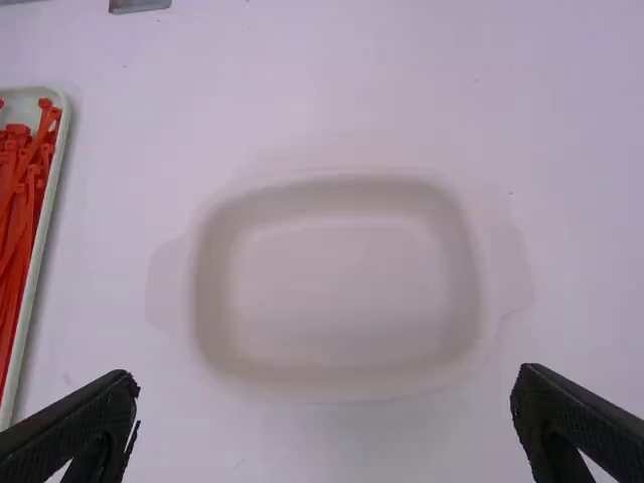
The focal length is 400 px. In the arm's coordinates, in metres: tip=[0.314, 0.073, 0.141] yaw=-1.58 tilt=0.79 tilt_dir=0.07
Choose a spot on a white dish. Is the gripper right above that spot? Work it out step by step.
White dish: at (337, 287)
Going straight down, the gripper lands at: (347, 387)
Error right in the picture ≈ -0.007 m
Error up in the picture ≈ 0.067 m
Picture right, in the arm's axes = (cos(yaw), sin(yaw)) = (cos(-1.58), sin(-1.58)) = (-0.009, -1.000)
Picture up, in the arm's axes = (-sin(yaw), cos(yaw)) = (1.000, -0.009)
Move = error right × picture right + error up × picture up = -0.007 × (-0.009, -1.000) + 0.067 × (1.000, -0.009) = (0.067, 0.006) m
Goal = tip + move = (0.314, 0.073) + (0.067, 0.006) = (0.381, 0.079) m
Length of the move = √(0.067² + 0.006²) = 0.067 m
Lined up (within 0.02 m)? 0.067 ≥ 0.02, so no
